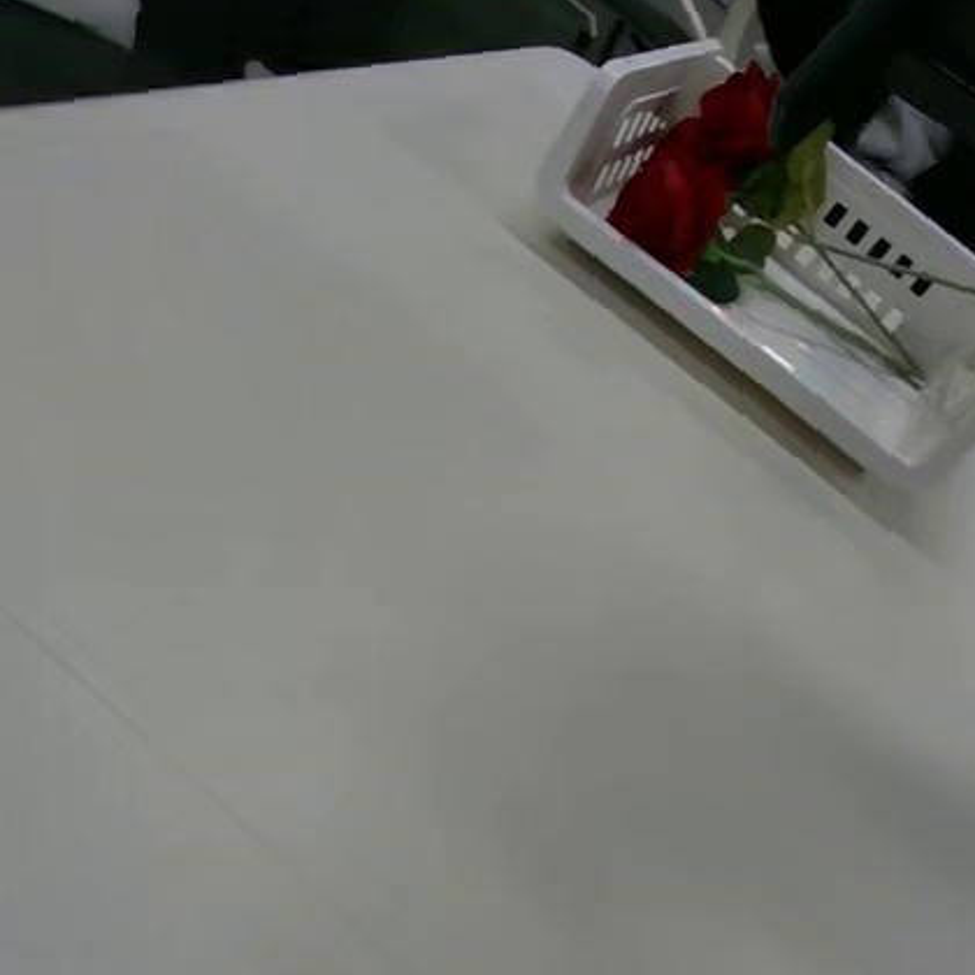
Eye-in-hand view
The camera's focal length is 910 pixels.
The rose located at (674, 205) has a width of 7.0 centimeters.
